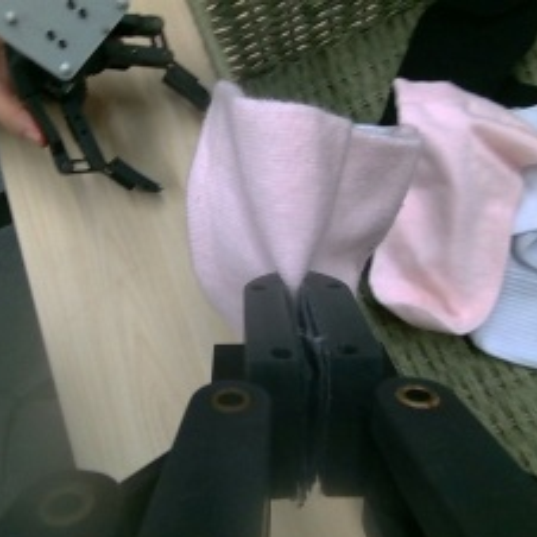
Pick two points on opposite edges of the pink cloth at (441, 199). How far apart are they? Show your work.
Actual size ≈ 13.3 cm
Endpoints: (396, 312), (481, 101)
Size in pixels = sqrt((481 - 396)^2 + (312 - 101)^2) = 227 px
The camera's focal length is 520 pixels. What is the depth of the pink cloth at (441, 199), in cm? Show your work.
Distance from the camera = focal length * actual size / size in pixels = 520 * 13.3 / 227 = 30.5 cm
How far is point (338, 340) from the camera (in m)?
0.084
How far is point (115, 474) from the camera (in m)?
0.347
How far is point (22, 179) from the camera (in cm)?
42.3
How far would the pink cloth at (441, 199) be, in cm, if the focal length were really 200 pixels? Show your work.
Distance from the camera = focal length * actual size / size in pixels = 200 * 13.3 / 227 = 11.7 cm
